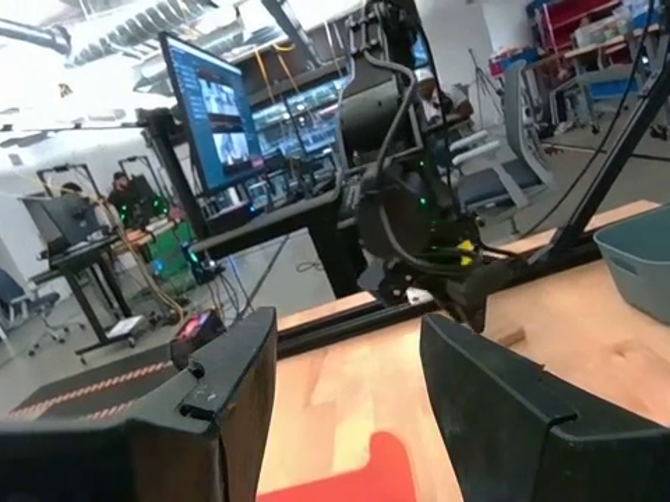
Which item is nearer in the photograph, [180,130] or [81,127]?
[180,130]

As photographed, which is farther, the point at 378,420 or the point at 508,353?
the point at 378,420

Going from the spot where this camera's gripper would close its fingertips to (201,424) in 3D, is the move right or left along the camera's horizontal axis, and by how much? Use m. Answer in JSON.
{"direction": "left", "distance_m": 0.023}

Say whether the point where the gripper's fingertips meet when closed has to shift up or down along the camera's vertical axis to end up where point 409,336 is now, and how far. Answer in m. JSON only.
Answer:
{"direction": "down", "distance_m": 0.101}

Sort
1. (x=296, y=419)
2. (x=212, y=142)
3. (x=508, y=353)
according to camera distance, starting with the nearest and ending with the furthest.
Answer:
(x=508, y=353) → (x=296, y=419) → (x=212, y=142)

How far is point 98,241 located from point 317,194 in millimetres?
3336

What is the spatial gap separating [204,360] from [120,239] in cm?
446.3

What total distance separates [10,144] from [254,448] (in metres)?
6.013

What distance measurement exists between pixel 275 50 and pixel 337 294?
432.8 cm

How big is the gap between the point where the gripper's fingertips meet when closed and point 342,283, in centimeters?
121.7

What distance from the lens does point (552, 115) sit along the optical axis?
4754 mm

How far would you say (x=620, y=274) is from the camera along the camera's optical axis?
50.2 cm

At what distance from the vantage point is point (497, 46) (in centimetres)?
510.3

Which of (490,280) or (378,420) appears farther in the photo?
(378,420)

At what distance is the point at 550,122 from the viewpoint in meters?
4.770

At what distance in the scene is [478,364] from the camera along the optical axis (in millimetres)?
79

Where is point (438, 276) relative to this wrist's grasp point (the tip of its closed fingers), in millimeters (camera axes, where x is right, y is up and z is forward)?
(92, -4, 324)

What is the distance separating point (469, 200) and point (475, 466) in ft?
8.215

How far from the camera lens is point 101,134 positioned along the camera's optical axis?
16.315 feet

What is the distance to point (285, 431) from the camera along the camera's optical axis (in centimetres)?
53.2

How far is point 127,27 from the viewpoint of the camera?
13.707 feet

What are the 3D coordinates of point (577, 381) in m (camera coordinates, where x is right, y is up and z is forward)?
(0.233, -0.126, 0.440)

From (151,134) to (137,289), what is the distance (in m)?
3.565

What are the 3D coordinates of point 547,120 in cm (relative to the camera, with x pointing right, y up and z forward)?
(221.5, 136.1, 478.2)

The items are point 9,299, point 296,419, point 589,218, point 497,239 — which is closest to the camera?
point 296,419

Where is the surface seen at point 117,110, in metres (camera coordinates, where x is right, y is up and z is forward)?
(-2.440, 1.576, 4.985)

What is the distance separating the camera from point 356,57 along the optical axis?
49.4 centimetres
